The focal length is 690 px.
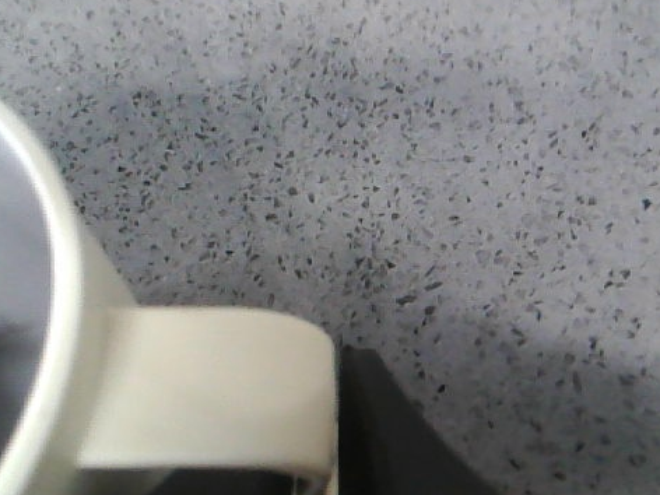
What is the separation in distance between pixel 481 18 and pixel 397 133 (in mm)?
46

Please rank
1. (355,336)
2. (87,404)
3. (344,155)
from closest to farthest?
(87,404) → (355,336) → (344,155)

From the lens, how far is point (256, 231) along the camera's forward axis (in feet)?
0.594

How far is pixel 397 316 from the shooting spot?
168mm

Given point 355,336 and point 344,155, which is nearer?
point 355,336

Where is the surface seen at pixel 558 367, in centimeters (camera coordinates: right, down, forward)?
(5.2, 2.7, 16.0)

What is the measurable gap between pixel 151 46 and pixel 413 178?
90 mm

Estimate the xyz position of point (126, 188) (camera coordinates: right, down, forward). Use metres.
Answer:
(-0.056, -0.016, 0.189)

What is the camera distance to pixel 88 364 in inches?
3.05

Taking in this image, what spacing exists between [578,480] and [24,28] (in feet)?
0.643

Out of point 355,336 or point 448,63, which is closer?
point 355,336

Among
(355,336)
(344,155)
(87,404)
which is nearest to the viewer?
(87,404)

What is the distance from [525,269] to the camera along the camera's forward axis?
0.170 meters

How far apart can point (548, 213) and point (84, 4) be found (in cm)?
15.1

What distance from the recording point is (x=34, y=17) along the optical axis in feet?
0.689

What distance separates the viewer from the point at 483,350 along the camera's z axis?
0.535 ft

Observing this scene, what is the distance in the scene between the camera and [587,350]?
0.528 feet

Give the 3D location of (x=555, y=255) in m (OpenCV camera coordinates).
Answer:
(0.055, 0.002, 0.171)

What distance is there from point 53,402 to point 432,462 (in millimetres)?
41

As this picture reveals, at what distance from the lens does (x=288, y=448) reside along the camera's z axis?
78 millimetres

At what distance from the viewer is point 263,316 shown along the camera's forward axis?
0.087 meters

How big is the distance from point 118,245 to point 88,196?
1.8 cm
